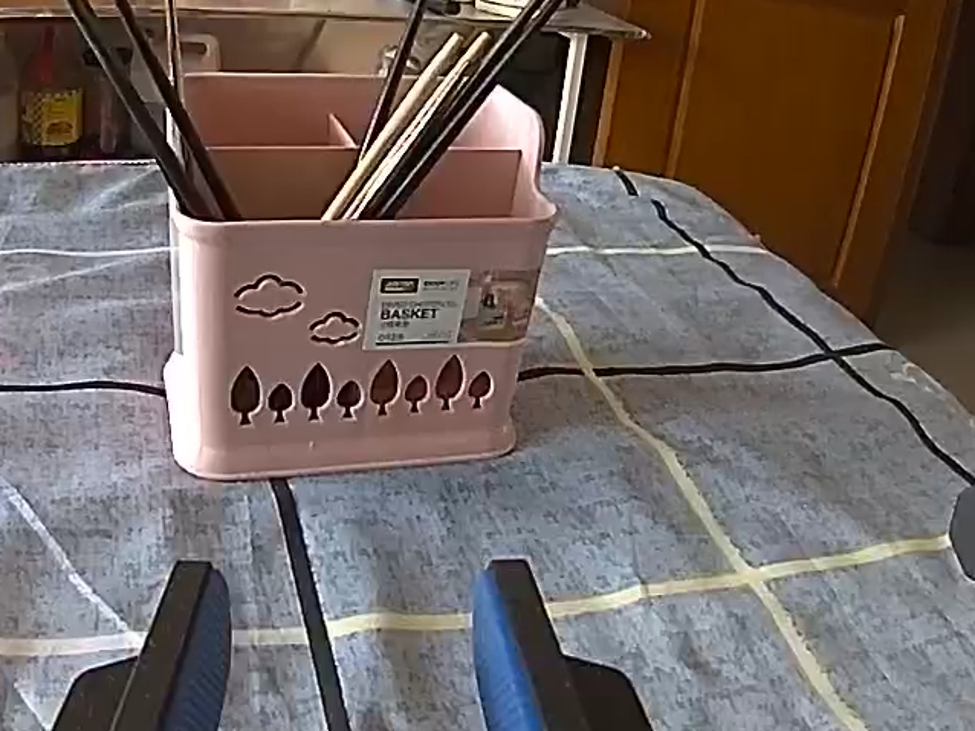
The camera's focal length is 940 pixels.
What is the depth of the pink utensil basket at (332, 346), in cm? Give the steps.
Physical size: about 14.1 cm
Edges: (173, 274), (536, 285)
Size in the image = sqrt((536 - 173)^2 + (285 - 274)^2) = 363 px
Distance = focal length * physical size / size in the image = 940 * 14.1 / 363 = 36.5 cm
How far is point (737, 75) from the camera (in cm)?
157.6
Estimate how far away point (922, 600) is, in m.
0.324
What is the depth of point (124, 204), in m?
0.608
